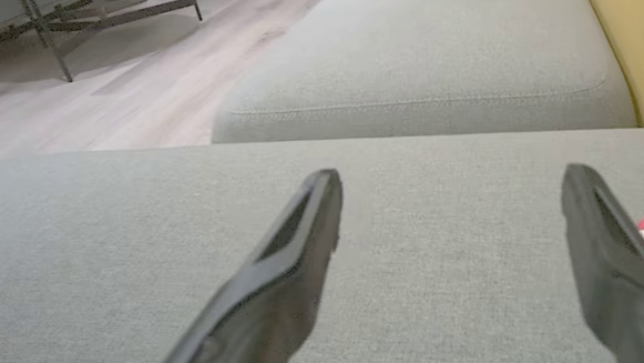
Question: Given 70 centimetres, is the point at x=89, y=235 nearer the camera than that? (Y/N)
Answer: Y.

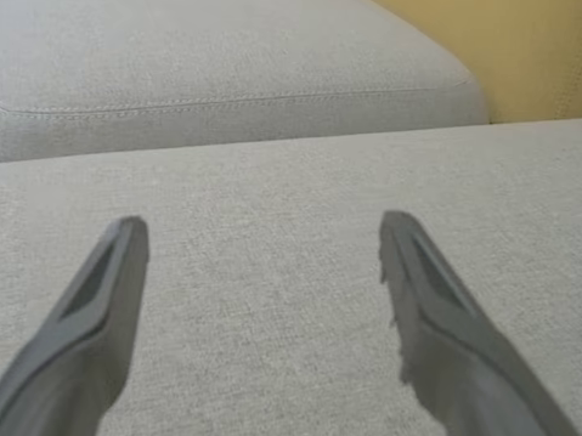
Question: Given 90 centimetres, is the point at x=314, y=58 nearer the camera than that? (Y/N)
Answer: Y.

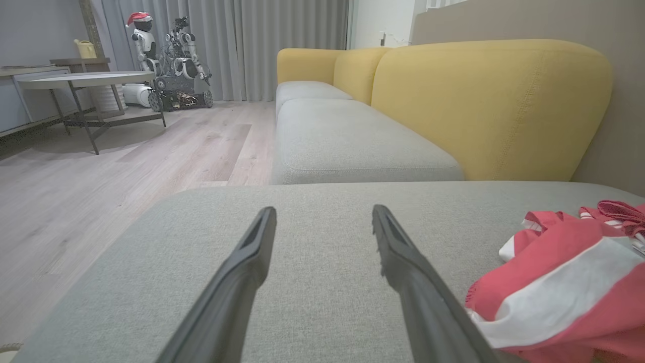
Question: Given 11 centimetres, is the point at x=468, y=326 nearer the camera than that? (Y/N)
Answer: Y.

